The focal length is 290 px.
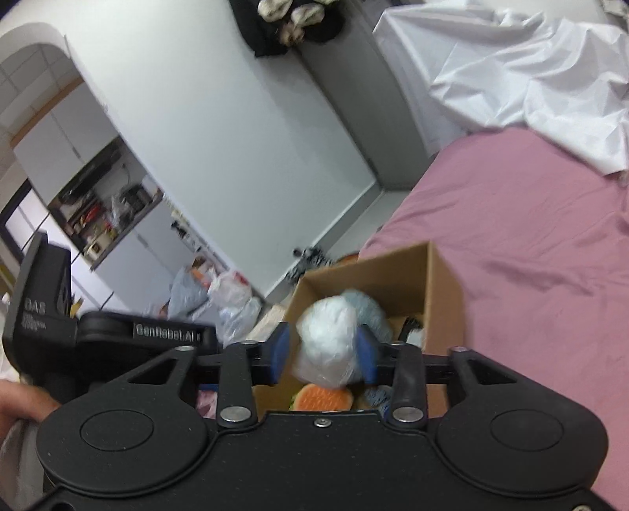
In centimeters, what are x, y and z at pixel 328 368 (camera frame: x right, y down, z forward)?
(0.6, 9.8, 25.0)

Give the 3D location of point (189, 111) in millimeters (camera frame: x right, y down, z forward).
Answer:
(-576, -642, 1066)

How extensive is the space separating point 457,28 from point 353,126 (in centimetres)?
99.2

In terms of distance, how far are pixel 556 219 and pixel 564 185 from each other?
0.071 m

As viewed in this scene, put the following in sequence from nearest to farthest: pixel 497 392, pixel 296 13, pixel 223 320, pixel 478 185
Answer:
pixel 497 392, pixel 478 185, pixel 296 13, pixel 223 320

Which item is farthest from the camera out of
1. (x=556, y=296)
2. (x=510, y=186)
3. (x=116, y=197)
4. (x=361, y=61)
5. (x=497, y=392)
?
(x=116, y=197)

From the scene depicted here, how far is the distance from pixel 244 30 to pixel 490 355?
141.9 centimetres

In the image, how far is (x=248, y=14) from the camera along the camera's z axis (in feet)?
2.939

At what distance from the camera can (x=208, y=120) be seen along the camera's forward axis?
3.668 ft

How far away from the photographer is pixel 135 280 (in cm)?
200.1

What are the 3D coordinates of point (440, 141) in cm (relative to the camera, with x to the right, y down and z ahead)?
(32.8, -32.6, 71.9)

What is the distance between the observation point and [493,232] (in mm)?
318

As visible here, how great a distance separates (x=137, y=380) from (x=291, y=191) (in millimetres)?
1372

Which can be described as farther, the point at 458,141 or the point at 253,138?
the point at 253,138

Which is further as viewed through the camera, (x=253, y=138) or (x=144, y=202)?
(x=144, y=202)

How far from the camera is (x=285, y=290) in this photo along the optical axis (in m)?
1.395

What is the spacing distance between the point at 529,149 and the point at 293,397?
50.0cm

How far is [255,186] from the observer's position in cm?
128.9

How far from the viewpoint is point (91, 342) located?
0.109 metres

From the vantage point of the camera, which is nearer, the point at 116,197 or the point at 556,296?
the point at 556,296

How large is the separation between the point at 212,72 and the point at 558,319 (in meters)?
1.437

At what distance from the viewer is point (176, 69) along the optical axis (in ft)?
3.211

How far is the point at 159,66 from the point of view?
3.059 feet
